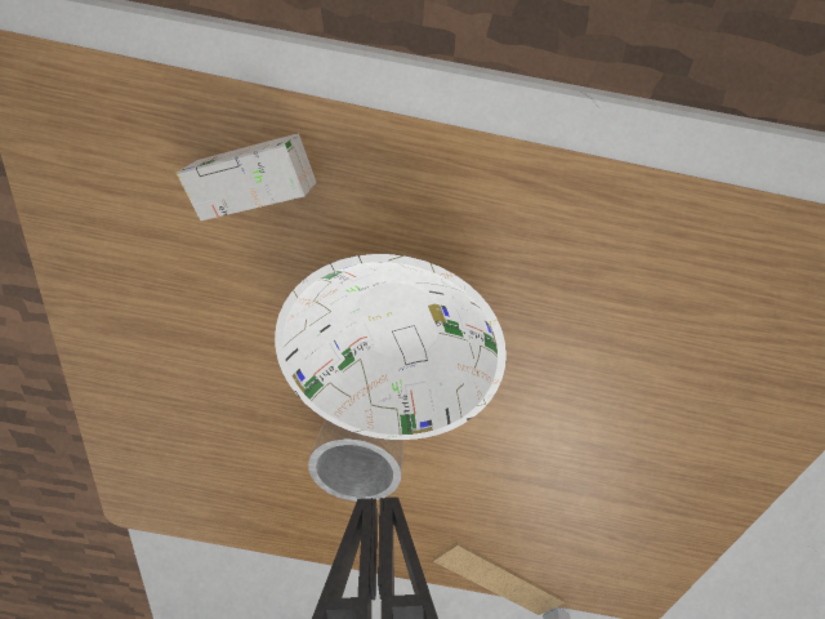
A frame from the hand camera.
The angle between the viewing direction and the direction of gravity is 33 deg.
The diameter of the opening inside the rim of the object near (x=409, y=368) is 4.2 inches.
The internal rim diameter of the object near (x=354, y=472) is 1.9 inches.
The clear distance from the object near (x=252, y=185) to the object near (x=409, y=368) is 1.3 inches.
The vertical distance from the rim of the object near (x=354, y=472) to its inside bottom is 1.2 inches.
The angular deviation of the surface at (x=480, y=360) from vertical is 38 deg.
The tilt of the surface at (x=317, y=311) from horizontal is 48 deg.
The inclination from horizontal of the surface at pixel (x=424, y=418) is 57 deg.
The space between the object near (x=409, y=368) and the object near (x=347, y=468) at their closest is 0.6 inches.
